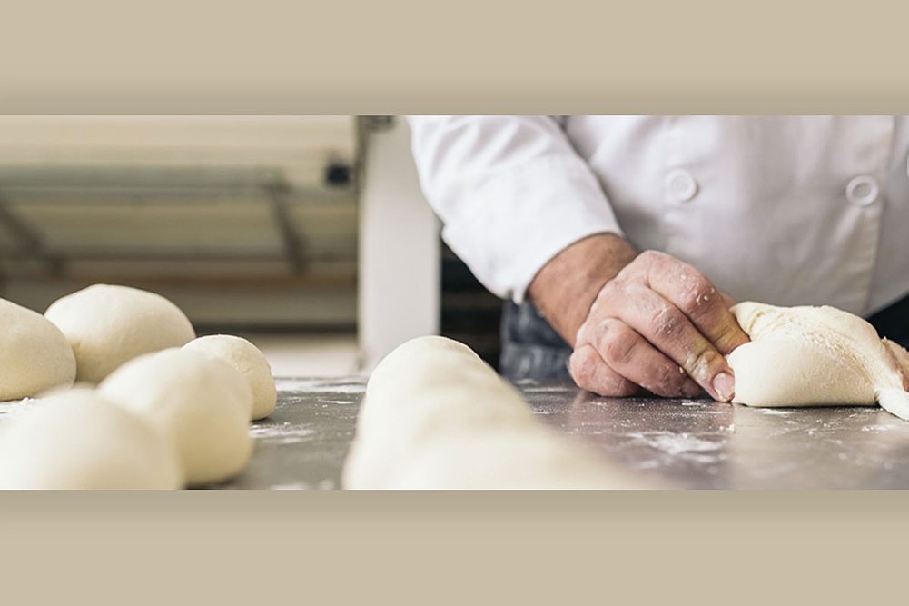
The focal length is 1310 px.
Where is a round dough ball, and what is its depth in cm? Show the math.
Pixel: (191, 409)
Edges: (133, 360), (247, 458)
Apparent size = √((247 - 133)² + (458 - 360)²) = 150 px
Actual size ≈ 9.5 cm
Distance from the camera = focal length × actual size / apparent size = 1310 × 9.5 / 150 = 83.0 cm
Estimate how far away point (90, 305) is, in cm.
117.1
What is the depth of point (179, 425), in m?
0.820
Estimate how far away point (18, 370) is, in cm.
106.9
